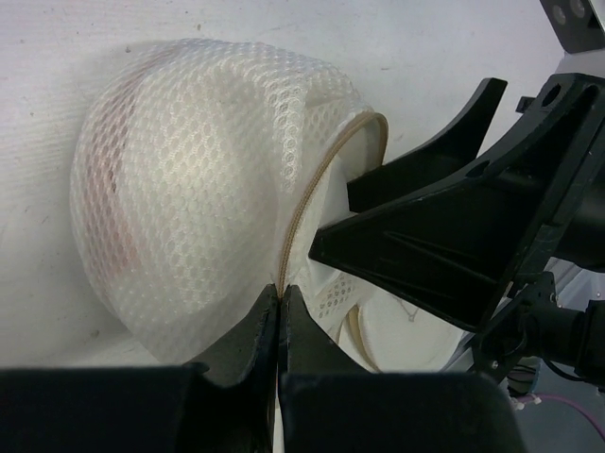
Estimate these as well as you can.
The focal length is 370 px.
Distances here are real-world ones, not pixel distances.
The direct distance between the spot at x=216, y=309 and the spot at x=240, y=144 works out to 6.6 cm.
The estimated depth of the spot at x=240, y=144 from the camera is 14.3 cm.
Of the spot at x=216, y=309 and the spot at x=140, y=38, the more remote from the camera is the spot at x=140, y=38.
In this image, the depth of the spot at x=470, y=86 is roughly 38.1 cm.
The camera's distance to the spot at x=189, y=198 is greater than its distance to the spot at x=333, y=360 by 6.6 cm.
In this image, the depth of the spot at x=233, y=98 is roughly 14.1 cm.
